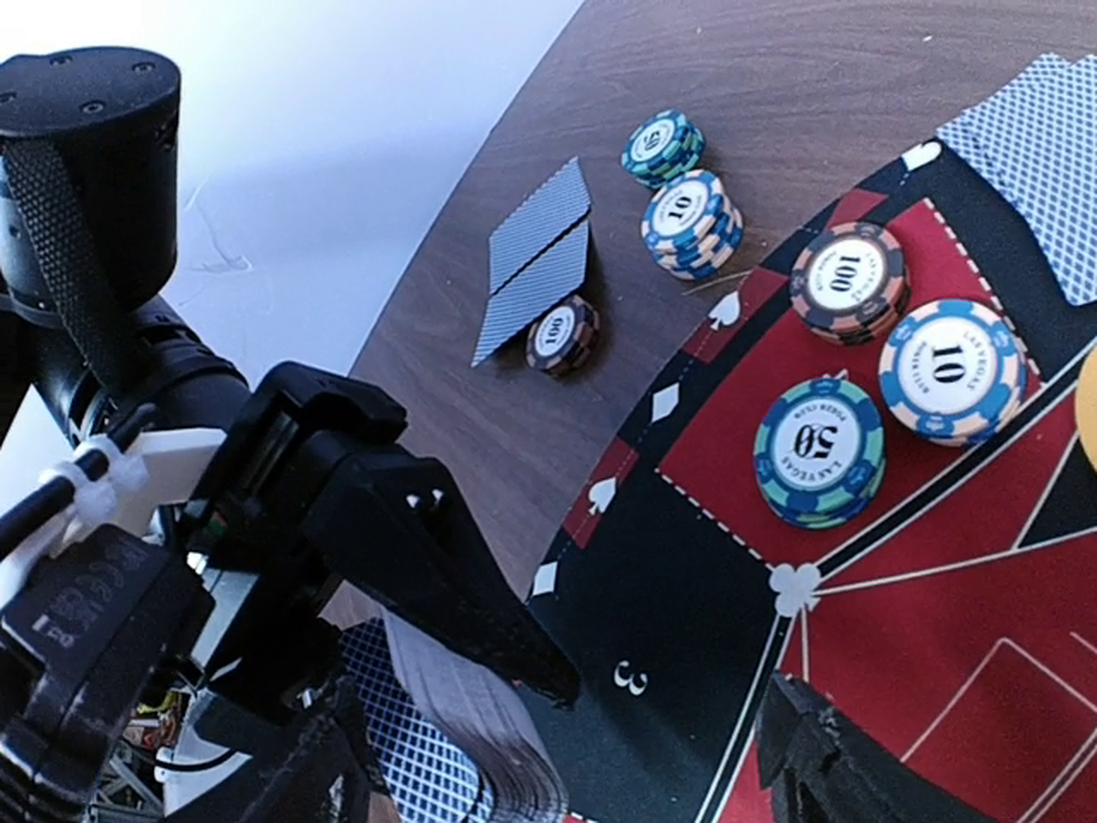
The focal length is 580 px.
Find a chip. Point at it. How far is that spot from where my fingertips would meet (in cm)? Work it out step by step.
Where the fingertips would meet: pixel (566, 717), depth ≈ 9.2 cm
Chip: pixel (561, 342), depth ≈ 26.6 cm
Ahead = object depth − fingertip depth = 26.6 − 9.2 = 17.4 cm
Right of the fingertips ≈ 0.0 cm
Down from the fingertips ≈ -8.4 cm
Straight-line distance = √(ahead² + right² + down²) = √(17.4² + 0.0² + (-8.4)²) = 19.3 cm
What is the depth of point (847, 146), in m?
0.193
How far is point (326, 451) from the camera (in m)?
0.115
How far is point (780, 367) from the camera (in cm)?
18.2
